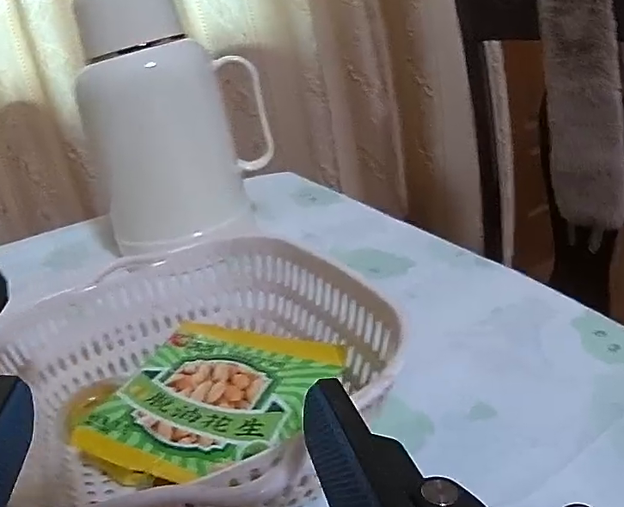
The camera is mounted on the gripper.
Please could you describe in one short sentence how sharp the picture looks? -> The picture looks a little soft and slightly blurry.
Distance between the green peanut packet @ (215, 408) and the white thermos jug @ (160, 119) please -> 25.7 centimetres or so.
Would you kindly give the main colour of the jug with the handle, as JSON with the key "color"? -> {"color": "white"}
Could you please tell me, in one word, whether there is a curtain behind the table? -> Yes
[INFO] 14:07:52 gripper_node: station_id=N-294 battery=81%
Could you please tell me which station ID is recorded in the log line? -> The station ID recorded is N-294.
